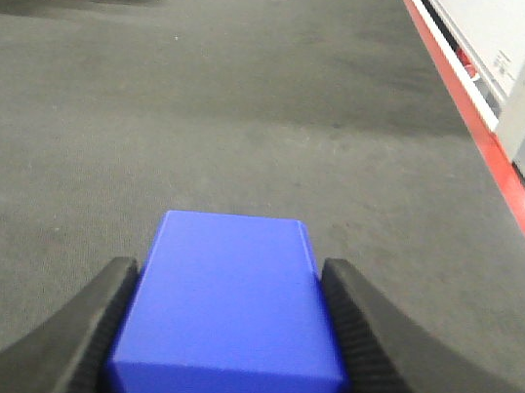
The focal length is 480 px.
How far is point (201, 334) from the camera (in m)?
0.10
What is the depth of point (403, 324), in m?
0.09
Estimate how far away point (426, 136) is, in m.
0.65
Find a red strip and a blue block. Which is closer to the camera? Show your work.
Red strip: pixel (502, 170), depth ≈ 59.8 cm
Blue block: pixel (226, 339), depth ≈ 9.5 cm
Comparison: 9.5 < 59.8
Answer: blue block
